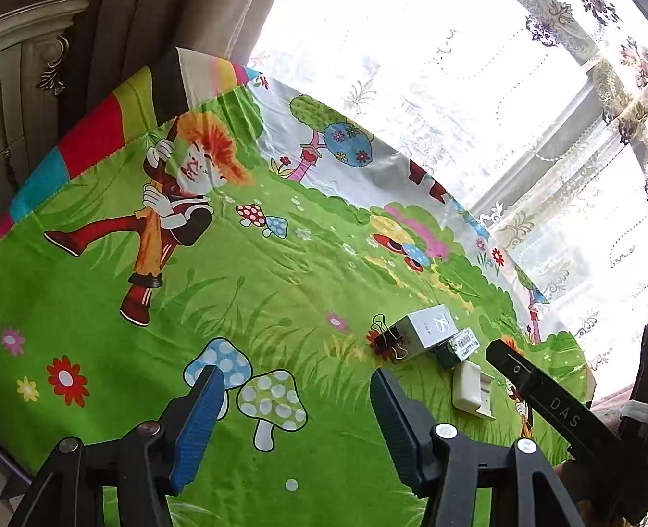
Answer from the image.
Depth to the surface at (322, 484), please. In centimeters, please. Return JSON.

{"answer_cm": 18.4}

Measure the straight-line distance from the surface at (393, 354) to the surface at (201, 253). In centimeters, please. Return JSON.

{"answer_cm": 22.4}

Camera-to-surface at (520, 312) range, in centimeters? Return JSON.

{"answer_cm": 54.5}

The surface at (468, 319) and the surface at (290, 135): distance, in centimeters? Return JSON.

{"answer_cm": 41.1}

